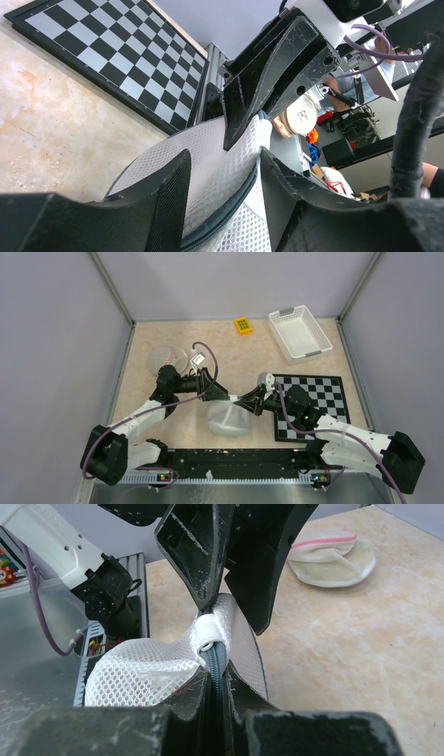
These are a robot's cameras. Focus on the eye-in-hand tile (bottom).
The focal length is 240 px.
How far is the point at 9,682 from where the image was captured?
441 millimetres

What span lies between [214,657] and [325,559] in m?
0.433

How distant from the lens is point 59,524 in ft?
1.098

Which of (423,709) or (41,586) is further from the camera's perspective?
(41,586)

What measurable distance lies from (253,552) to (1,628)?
65.6cm

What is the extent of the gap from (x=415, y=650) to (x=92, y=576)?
52.1 cm

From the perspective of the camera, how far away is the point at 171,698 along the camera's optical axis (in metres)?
0.084

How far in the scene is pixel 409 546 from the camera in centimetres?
55.4

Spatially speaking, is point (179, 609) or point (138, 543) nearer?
point (179, 609)

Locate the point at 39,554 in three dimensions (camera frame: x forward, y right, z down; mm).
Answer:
(341, -264, -108)

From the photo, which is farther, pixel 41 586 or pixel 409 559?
pixel 41 586

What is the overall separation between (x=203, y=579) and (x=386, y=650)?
1.224 feet

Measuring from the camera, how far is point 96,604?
38.4 centimetres

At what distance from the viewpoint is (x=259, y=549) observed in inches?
7.49

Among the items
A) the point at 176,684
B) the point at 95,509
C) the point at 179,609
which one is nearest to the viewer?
the point at 176,684

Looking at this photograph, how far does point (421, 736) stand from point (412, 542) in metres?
0.486

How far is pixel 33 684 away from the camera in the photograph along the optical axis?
42.9 centimetres

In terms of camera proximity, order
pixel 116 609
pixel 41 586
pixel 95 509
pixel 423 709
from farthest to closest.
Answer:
pixel 41 586 → pixel 95 509 → pixel 116 609 → pixel 423 709

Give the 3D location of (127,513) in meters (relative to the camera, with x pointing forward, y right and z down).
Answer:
(0.257, -0.103, -0.126)

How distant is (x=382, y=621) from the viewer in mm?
421

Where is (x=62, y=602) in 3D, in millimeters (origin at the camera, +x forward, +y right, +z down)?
(586, -396, -69)

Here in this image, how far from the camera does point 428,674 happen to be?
344 millimetres

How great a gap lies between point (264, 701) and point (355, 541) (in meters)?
0.524
